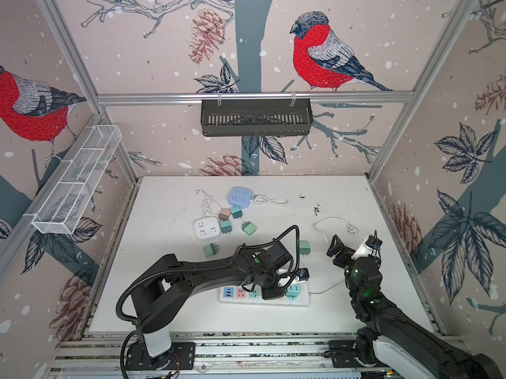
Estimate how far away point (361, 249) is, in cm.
74.5
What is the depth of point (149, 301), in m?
0.459
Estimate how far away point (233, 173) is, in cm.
126.8
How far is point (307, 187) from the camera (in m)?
1.180
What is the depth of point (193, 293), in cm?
48.6
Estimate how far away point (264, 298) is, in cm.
74.0
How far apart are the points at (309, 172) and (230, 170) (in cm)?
39.7
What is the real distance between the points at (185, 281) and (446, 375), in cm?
47.2
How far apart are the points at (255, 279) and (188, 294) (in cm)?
21.2
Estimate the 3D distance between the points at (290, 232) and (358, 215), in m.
0.539
